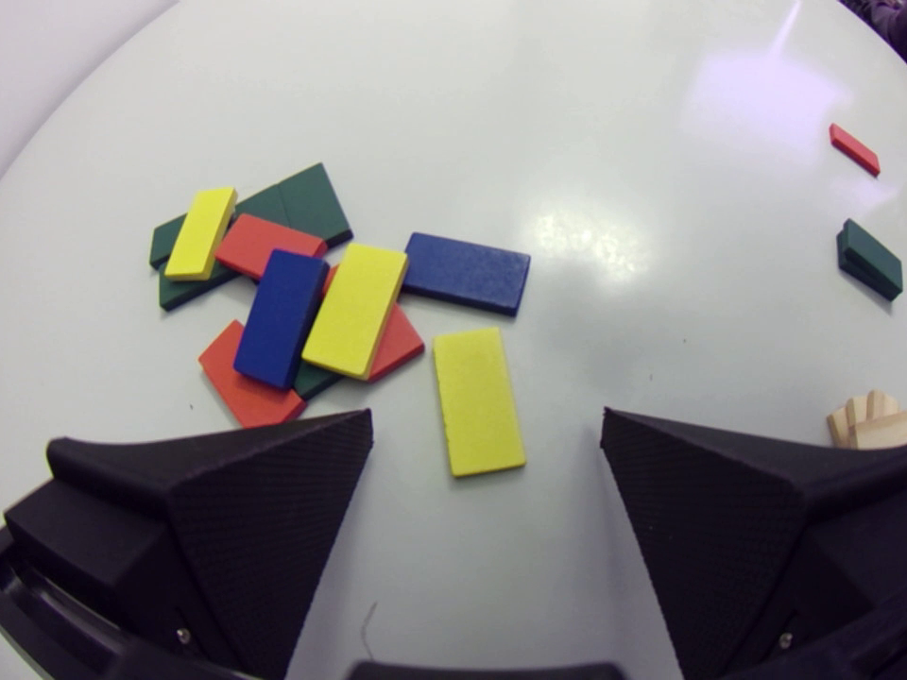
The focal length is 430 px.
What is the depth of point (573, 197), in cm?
16.0
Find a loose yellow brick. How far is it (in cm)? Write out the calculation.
Position in the image: (476, 402)
Edge pixels: (467, 330), (489, 472)
Span in the image = √((489 - 467)² + (472 - 330)²) = 144 px
Actual span ≈ 4.2 cm
Distance from the camera = focal length × actual span / span in the image = 430 × 4.2 / 144 = 12.5 cm
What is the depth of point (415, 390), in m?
0.127
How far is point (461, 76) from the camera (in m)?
0.197
